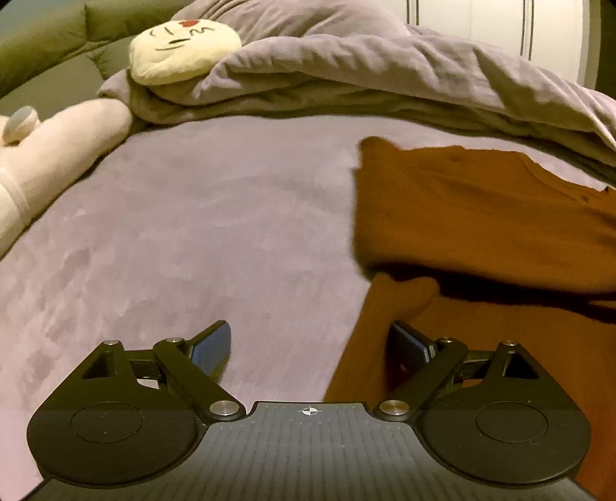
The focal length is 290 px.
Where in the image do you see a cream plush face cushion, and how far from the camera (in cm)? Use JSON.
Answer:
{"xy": [184, 46], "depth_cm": 43.6}

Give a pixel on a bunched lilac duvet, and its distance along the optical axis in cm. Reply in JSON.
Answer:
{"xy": [385, 73], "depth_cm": 39.8}

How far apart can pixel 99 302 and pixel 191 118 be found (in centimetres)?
45.6

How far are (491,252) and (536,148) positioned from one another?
0.389m

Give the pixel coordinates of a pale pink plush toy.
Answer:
(58,154)

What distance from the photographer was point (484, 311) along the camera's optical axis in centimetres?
15.3

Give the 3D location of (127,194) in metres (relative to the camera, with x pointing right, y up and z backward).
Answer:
(-0.245, 0.080, -0.325)

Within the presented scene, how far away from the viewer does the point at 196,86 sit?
1.535ft

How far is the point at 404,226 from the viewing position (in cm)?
18.6

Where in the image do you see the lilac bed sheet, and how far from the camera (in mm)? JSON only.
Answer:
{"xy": [192, 231], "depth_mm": 253}

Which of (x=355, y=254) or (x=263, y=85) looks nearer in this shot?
(x=355, y=254)

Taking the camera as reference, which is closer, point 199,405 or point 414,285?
point 199,405

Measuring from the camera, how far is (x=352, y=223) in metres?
0.247

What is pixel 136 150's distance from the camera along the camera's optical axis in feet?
1.473

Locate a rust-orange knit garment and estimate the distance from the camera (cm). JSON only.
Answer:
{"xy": [481, 215], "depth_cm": 19.2}

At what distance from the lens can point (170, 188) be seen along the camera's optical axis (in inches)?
12.61

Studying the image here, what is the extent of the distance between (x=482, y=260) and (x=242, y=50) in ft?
1.767

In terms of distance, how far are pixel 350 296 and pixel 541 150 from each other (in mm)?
463

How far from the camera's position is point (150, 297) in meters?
0.200

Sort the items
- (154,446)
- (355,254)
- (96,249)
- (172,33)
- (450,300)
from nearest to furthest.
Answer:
(154,446)
(450,300)
(355,254)
(96,249)
(172,33)

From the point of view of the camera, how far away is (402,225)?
0.187 meters

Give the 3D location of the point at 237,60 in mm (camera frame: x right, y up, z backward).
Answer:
(-136, 364, -440)
